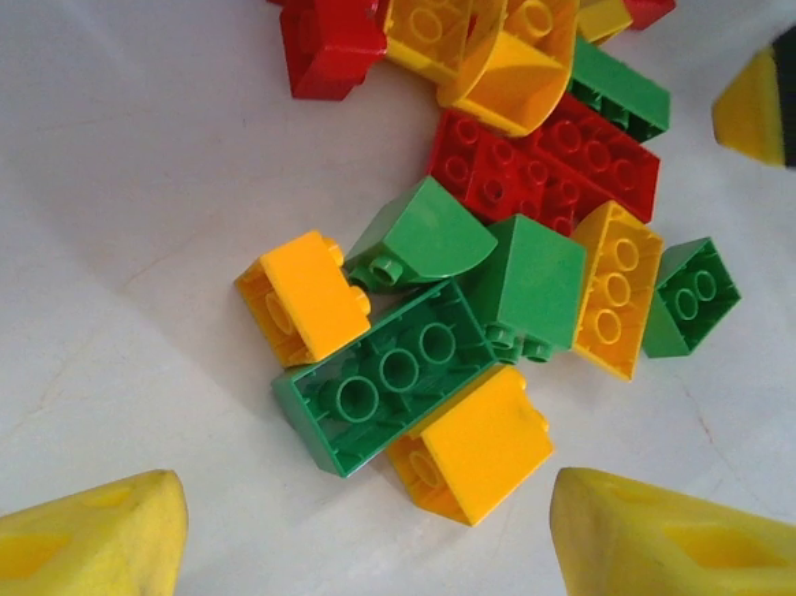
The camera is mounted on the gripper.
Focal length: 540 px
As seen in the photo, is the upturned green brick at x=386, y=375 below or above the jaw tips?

The upturned green brick at x=386, y=375 appears above the jaw tips in the photo.

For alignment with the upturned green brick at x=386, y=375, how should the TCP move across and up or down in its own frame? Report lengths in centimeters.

Go 0.6cm right and 2.1cm down.

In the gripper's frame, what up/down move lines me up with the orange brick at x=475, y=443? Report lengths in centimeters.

Move 3.5cm down.

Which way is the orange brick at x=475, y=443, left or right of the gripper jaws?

Right, that's it.

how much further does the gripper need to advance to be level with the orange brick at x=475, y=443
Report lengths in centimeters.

5.4cm forward.

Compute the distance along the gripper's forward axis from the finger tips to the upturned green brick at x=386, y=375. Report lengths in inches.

About 2.7in along the axis.

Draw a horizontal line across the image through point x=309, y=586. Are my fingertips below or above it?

In the image, the fingertips are above point x=309, y=586.

